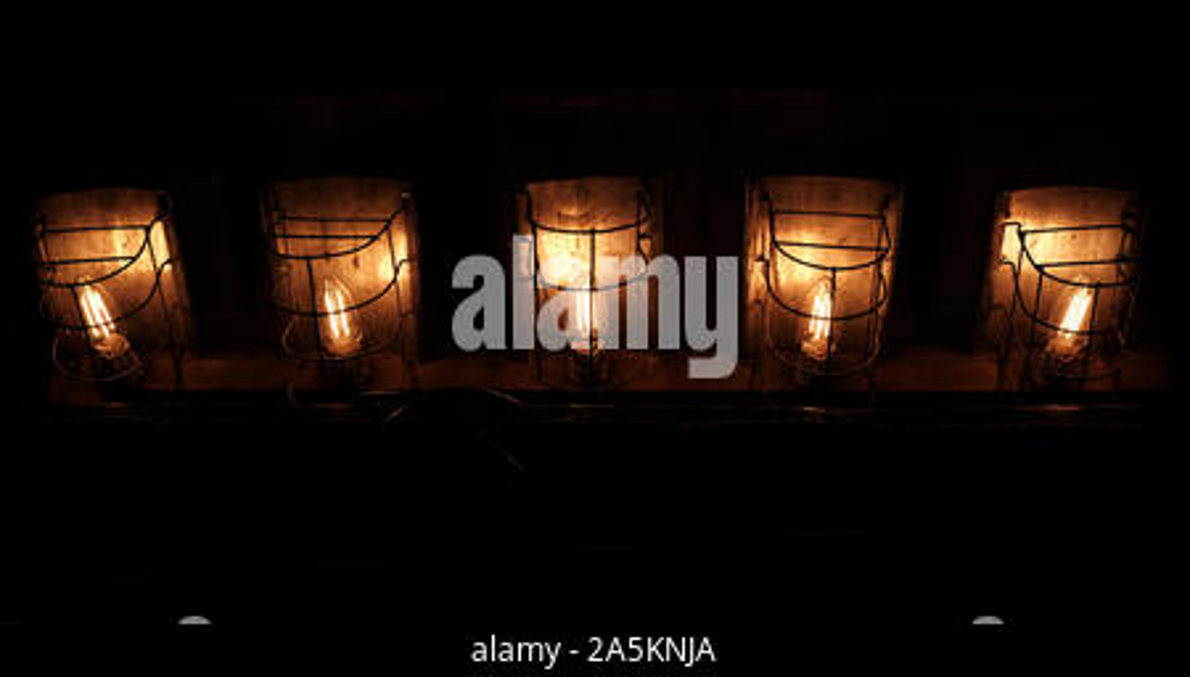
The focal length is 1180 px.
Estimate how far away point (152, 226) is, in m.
1.32
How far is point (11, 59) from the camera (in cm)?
123.9
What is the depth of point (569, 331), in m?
1.35
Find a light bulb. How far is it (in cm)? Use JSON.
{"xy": [818, 321], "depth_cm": 133.9}
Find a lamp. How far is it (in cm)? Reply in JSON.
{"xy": [821, 271], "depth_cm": 133.2}
